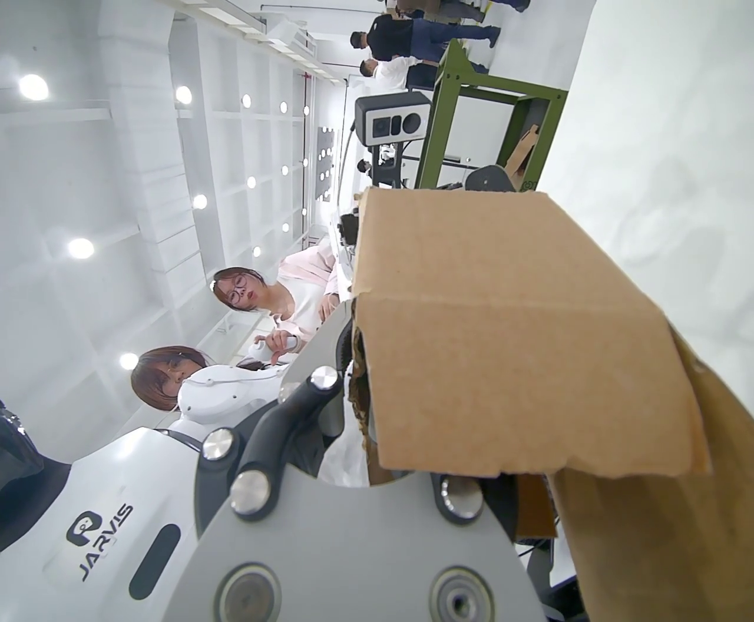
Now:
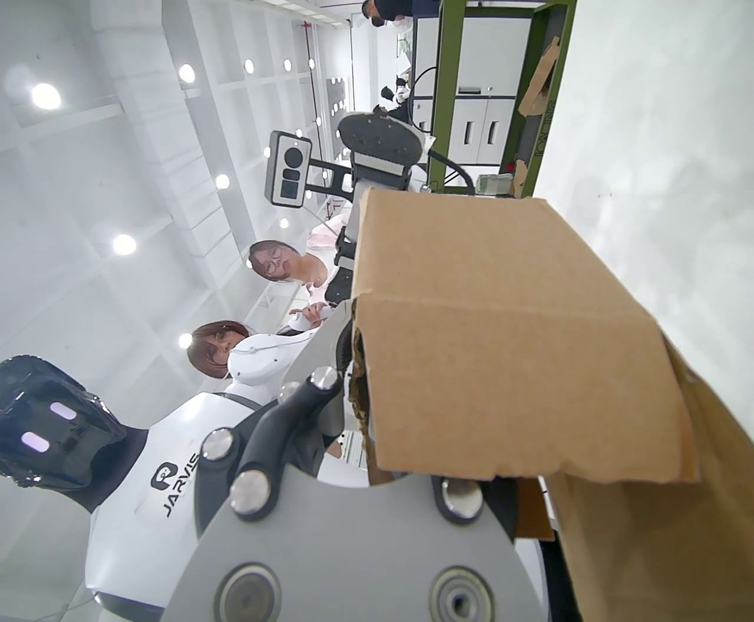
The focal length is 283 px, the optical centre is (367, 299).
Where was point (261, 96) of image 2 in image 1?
[255, 129]
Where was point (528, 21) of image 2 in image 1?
[511, 107]
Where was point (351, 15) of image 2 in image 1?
[349, 76]
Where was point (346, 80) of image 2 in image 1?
[336, 131]
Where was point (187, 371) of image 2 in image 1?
[123, 396]
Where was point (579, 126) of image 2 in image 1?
[560, 202]
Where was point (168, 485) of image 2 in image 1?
[88, 541]
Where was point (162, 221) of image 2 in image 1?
[128, 231]
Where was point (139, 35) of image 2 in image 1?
[143, 50]
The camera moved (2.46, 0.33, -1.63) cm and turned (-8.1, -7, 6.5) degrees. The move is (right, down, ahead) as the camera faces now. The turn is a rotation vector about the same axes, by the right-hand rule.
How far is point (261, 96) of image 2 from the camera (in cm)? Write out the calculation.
Match in image 1: (255, 129)
Lens distortion: small
Corrected for the turn = (255, 129) rotated by (8.1, 7, -6.5) degrees = (263, 92)
Parallax in y = 92 - 96 = -4 px, too small to triangulate
Depth by eye ≈ 501.4 cm
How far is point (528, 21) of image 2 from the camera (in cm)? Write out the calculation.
Match in image 1: (511, 107)
Lens distortion: too large to triangulate
Depth by eye ≈ 89.3 cm
